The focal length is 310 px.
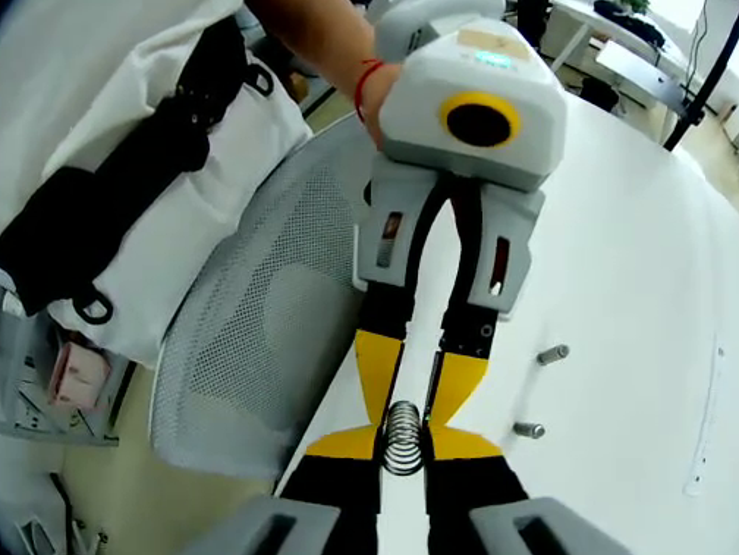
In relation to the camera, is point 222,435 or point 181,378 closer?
point 181,378

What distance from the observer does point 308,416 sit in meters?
0.350

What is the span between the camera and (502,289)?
5.03 inches

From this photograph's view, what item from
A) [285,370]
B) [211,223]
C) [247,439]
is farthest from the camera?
[285,370]

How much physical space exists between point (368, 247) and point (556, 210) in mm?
383

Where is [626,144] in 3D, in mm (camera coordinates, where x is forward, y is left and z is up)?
(446, -541, 295)

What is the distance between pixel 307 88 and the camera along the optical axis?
1.553 metres

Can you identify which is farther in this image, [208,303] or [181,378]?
[208,303]

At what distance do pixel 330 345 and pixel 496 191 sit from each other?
29.4 cm

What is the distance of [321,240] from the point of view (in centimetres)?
34.5

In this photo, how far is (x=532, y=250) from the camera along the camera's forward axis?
36.9 centimetres

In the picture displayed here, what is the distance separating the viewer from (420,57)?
0.080 meters

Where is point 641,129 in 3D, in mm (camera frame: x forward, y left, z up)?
(1537, -2130, 1226)

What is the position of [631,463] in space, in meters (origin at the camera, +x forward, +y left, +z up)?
(0.234, -0.329, -0.244)

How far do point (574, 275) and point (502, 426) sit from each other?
221 mm

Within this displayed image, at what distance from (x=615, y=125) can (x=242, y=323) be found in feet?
2.632

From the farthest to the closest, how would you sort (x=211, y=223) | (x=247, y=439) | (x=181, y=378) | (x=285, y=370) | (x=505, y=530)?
(x=285, y=370) → (x=247, y=439) → (x=181, y=378) → (x=211, y=223) → (x=505, y=530)

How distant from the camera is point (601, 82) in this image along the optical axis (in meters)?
1.284

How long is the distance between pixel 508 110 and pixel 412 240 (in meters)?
0.071

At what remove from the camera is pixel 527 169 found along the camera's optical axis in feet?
0.357

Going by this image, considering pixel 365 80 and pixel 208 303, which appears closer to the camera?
pixel 365 80

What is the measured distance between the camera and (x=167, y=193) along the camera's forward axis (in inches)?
6.22

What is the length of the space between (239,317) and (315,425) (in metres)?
0.143
